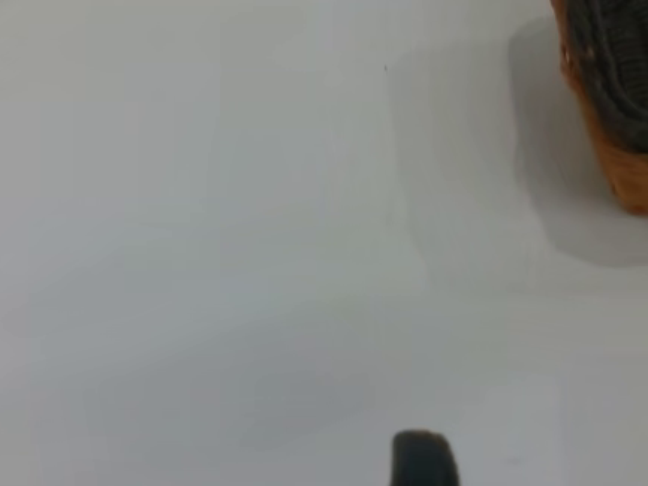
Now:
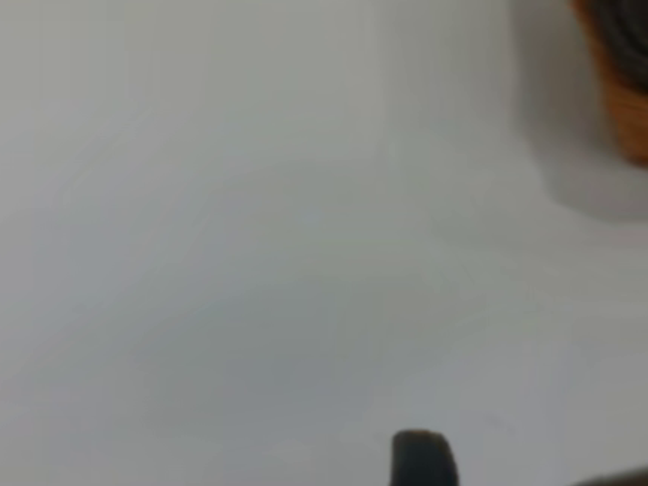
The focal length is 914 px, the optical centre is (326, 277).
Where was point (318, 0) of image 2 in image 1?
[331, 73]
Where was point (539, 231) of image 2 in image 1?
[545, 278]
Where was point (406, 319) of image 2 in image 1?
[425, 364]
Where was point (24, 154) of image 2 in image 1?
[67, 225]
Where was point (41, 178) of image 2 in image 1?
[83, 246]
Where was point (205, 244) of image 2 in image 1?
[237, 301]
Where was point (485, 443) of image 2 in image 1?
[504, 478]
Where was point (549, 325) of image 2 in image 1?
[559, 365]
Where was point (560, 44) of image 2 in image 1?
[556, 104]
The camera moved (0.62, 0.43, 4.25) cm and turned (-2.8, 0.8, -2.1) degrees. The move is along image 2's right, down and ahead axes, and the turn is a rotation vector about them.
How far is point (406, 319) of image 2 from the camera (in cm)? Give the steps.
Same point in image 1: (425, 364)
Lens distortion: small
Without the rotation = (425, 364) rotated by (2.8, -0.8, 2.1) degrees = (409, 322)
Parallax in x = 409 - 406 = 3 px, too small to triangulate
Depth: about 50.5 cm
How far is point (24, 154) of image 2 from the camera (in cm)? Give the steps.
Same point in image 1: (67, 225)
Lens distortion: small
Without the rotation = (67, 225) rotated by (2.8, -0.8, 2.1) degrees = (55, 170)
Parallax in x = 55 - 24 = 31 px
Pixels from centre = 55 - 326 = -271 px
Depth = (focal length * move right - pixels from centre * move ahead) / parallax = (914 * 0.62 - (-271) * 4.25) / 31 = (566.68 - (-1151.75)) / 31 = 1718.43 / 31 = 55.4 cm
